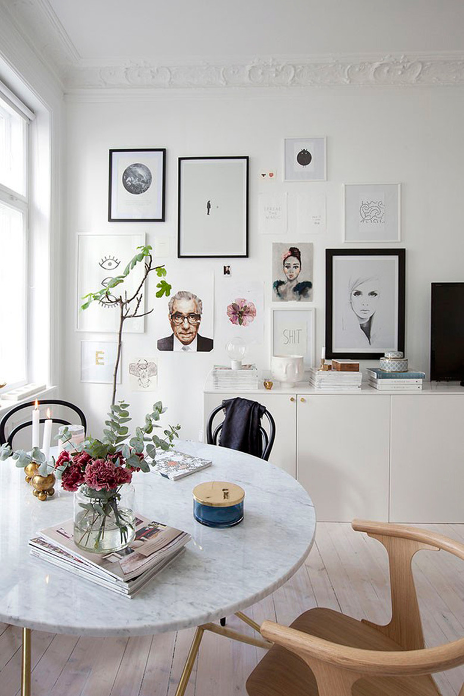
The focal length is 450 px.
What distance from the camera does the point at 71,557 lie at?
1060mm

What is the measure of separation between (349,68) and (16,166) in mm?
2344

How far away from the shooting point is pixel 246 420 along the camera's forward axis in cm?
238

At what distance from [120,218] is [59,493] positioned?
2.25m

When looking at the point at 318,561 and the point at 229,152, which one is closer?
the point at 318,561

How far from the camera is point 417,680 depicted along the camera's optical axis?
109 cm

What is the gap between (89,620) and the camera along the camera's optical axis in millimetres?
889

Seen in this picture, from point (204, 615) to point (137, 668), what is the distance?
1.04m

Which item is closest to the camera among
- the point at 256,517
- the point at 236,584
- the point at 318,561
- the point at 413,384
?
the point at 236,584

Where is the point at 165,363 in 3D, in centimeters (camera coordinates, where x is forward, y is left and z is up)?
(328, 48, -11)

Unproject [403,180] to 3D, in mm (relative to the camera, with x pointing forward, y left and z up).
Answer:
(3166, -1211, 1182)

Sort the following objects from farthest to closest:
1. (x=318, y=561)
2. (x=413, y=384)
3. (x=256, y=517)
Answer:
(x=413, y=384), (x=318, y=561), (x=256, y=517)

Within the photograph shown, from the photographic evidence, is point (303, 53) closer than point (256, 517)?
No

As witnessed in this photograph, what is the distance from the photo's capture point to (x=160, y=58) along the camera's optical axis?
9.89ft

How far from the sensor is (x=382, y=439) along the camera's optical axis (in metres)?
2.84

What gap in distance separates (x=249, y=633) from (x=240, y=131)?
120 inches

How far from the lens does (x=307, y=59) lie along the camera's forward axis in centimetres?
302

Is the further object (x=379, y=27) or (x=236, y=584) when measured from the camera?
(x=379, y=27)

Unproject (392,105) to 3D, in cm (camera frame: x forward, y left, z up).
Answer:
(316, -113, 171)

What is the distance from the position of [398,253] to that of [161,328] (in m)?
1.77

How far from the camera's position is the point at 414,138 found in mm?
3156

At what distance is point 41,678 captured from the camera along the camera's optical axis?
161 cm

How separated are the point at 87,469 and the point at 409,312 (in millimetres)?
2743
